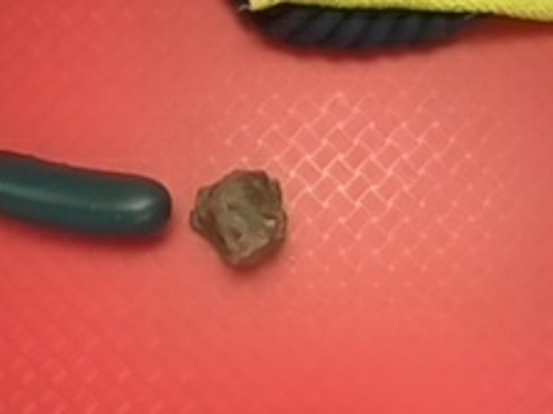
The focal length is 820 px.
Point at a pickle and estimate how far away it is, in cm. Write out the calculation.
Position in the image: (67, 193)
Endpoints: (60, 229), (72, 166)
Size in pixels = √((72 − 60)² + (229 − 166)²) = 64 px
True size ≈ 2.2 cm
Distance = focal length × true size / size in pixels = 820 × 2.2 / 64 = 28.2 cm
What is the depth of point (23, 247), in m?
0.293
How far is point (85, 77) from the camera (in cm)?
29.7
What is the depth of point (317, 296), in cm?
29.2
